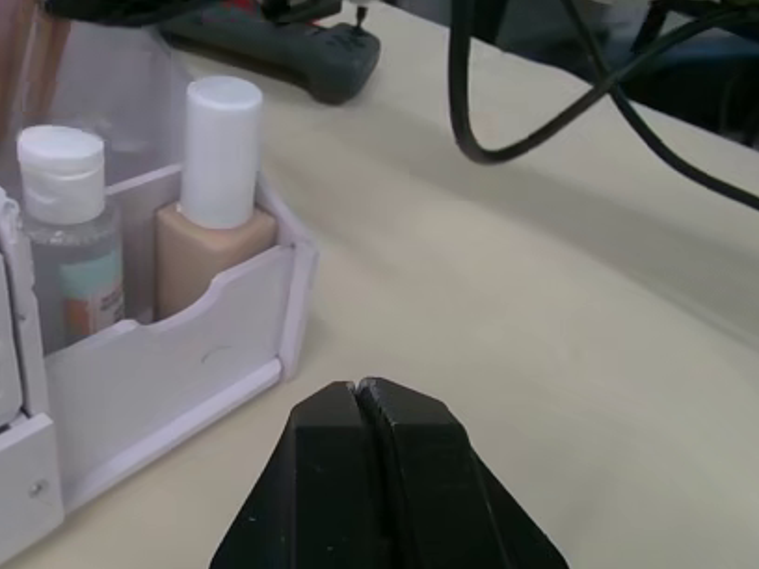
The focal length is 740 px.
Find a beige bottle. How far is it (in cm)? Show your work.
Location: (213, 229)
Endpoints: (215, 77), (215, 274)
Size in pixels = 274 - 77 = 197 px
True size ~ 6.5 cm
Distance from the camera = focal length * true size / size in pixels = 740 * 6.5 / 197 = 24.4 cm
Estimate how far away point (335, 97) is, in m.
0.51
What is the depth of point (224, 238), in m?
0.25
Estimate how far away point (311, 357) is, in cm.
31.8
